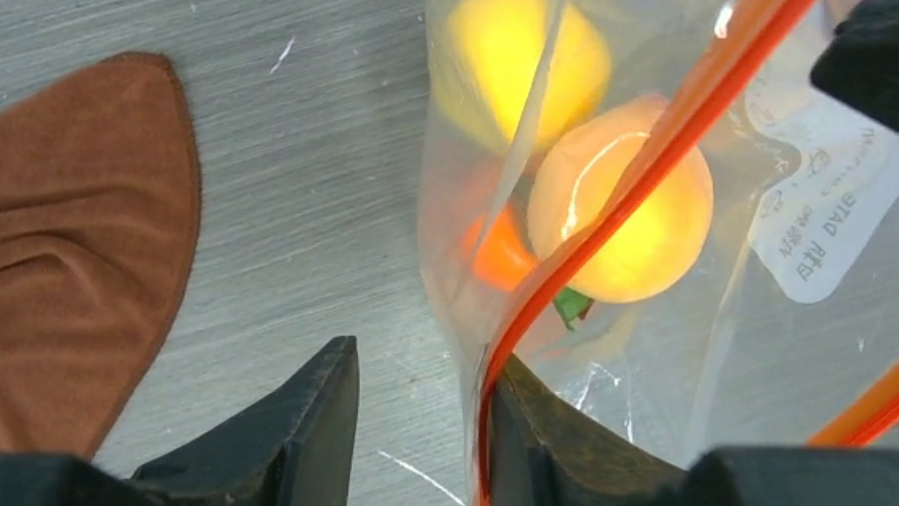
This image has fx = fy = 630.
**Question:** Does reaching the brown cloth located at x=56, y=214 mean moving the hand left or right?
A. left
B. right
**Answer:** A

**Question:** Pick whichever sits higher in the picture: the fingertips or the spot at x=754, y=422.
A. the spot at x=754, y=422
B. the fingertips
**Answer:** B

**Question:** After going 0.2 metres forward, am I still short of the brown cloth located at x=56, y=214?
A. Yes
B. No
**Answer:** B

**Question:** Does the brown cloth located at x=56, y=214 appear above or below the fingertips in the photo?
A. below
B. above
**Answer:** B

